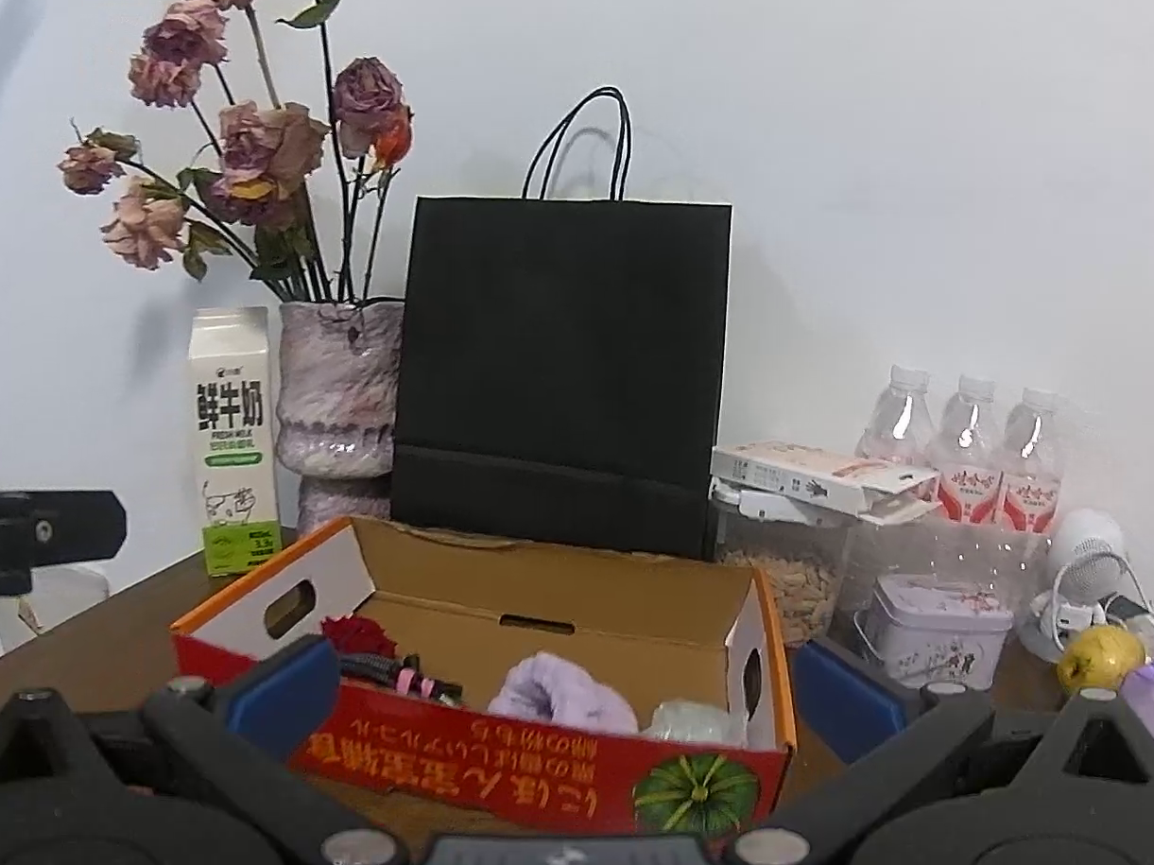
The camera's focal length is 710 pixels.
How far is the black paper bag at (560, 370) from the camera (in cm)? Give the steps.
Real size ~ 25.4 cm
Opposite edges: (546, 540), (575, 202)
Size in pixels = sqrt((575 - 546)**2 + (540 - 202)**2) = 339 px
Distance = focal length * real size / size in pixels = 710 * 25.4 / 339 = 53.2 cm
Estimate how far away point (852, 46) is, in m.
0.487
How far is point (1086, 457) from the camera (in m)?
0.511
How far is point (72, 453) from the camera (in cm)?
82.9
